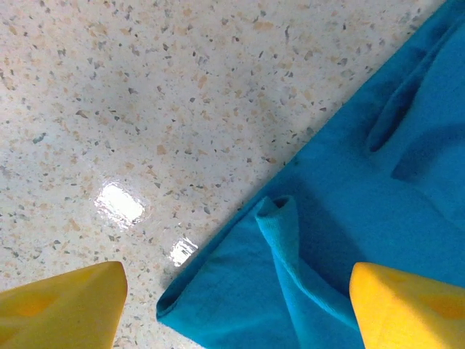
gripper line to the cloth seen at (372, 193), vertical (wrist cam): Up 0.005 m.
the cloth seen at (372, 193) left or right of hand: Right.
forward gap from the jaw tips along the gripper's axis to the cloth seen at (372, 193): 0.048 m.
